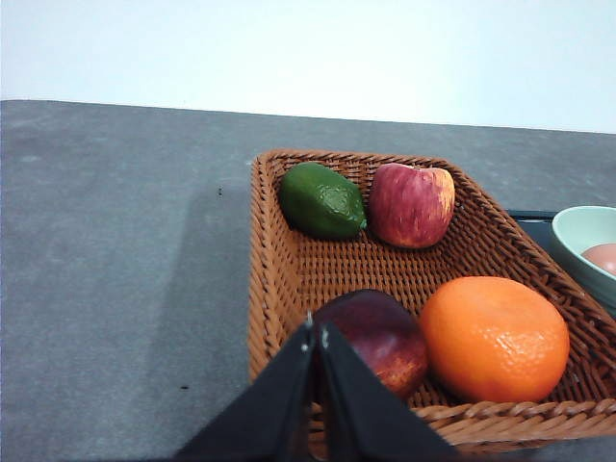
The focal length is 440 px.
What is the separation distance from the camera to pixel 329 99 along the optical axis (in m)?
0.71

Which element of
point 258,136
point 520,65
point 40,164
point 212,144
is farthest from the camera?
point 520,65

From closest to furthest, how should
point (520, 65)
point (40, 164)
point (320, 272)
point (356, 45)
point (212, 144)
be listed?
point (320, 272) → point (40, 164) → point (212, 144) → point (356, 45) → point (520, 65)

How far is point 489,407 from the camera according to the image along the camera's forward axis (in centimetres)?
18.0

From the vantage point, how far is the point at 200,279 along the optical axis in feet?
1.09

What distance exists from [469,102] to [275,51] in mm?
335

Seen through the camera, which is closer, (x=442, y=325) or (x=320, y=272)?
(x=442, y=325)

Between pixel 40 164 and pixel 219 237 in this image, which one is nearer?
pixel 219 237

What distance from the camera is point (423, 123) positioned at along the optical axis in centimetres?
75.7

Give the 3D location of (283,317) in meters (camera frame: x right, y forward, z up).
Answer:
(-0.021, 0.243, -0.048)

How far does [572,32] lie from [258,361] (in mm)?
769

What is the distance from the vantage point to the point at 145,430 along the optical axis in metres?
0.23

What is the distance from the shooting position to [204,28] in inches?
24.77

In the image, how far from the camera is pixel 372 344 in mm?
202

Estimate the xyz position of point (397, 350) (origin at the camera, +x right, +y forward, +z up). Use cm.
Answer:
(3.6, 20.4, -5.6)

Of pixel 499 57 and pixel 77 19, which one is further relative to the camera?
pixel 499 57

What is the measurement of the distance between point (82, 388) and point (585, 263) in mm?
321

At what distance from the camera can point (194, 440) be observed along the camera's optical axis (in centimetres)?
7.3

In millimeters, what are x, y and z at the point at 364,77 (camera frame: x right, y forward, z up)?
(70, 700, 244)

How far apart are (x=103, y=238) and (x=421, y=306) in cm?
26.4

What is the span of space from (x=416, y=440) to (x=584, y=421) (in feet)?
0.49

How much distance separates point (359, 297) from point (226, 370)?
0.10m

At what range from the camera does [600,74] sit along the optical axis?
0.75m
